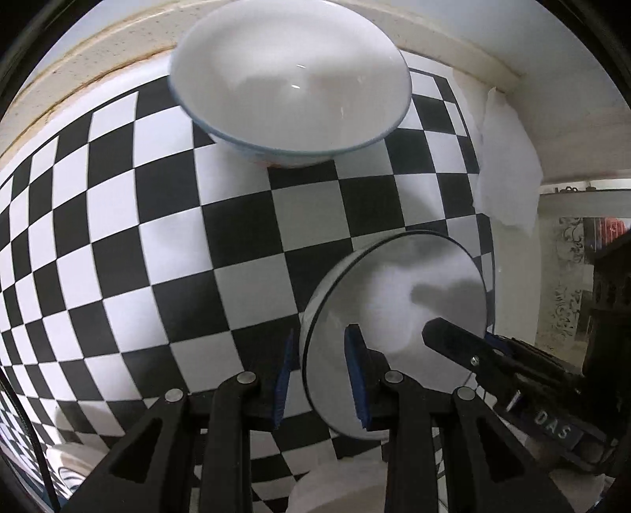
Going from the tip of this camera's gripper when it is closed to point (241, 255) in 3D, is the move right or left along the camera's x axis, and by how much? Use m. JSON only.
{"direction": "left", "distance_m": 0.045}

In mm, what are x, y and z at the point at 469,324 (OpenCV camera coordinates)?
(98, 37, 131)

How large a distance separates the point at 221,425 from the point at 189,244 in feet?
0.358

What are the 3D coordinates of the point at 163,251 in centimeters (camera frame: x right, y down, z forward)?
(-9.4, -1.0, 12.7)

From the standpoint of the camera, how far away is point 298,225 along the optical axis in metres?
0.147

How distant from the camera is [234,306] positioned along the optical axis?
14.1 cm

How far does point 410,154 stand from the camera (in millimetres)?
164

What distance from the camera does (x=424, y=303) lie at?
0.146m

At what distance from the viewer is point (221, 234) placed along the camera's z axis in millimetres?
135

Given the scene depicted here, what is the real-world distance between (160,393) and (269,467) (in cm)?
11.3

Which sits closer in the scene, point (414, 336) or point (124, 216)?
point (124, 216)

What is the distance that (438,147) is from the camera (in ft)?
0.561

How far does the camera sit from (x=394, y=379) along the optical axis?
0.074 meters

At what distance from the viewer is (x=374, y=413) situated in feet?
0.207

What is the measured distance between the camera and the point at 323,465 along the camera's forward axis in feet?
0.552

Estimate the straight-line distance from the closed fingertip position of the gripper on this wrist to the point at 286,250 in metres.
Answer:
0.051

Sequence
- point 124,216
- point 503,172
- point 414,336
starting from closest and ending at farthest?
point 124,216 → point 414,336 → point 503,172

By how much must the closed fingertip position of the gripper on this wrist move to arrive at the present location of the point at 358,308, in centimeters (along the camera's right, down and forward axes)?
(2.7, -0.9, 2.1)

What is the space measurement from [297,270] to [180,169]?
0.100 meters

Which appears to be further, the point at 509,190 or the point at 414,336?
the point at 509,190

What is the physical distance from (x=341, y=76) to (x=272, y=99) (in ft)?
0.193

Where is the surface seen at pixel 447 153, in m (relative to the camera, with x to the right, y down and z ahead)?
(0.114, -0.100, 0.174)

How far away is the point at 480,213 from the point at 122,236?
29.2 centimetres

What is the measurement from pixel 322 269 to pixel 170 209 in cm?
10.4

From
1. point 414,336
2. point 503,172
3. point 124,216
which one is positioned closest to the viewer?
point 124,216

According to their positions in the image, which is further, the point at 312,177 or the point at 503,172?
the point at 503,172

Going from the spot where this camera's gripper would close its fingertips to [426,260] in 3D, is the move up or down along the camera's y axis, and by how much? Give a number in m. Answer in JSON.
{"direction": "up", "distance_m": 0.039}
